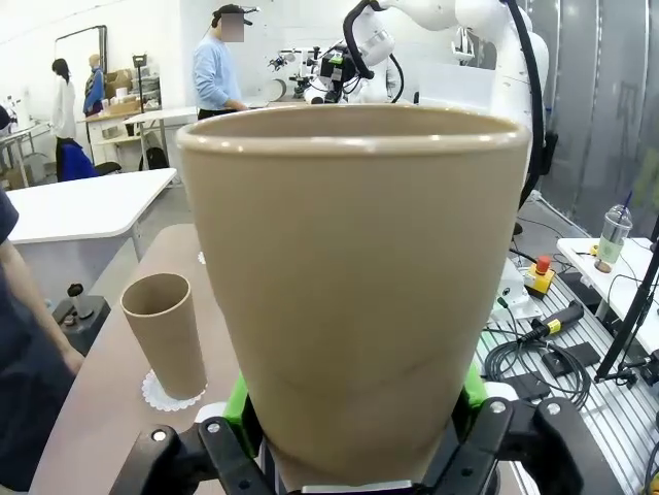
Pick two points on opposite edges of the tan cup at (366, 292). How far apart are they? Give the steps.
Real size: about 6.3 cm
Endpoints: (218, 304), (497, 283)
Size in the image = sqrt((497 - 218)^2 + (304 - 283)^2) = 280 px
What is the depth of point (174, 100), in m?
3.172
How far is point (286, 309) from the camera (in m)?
0.069
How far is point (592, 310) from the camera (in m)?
0.934
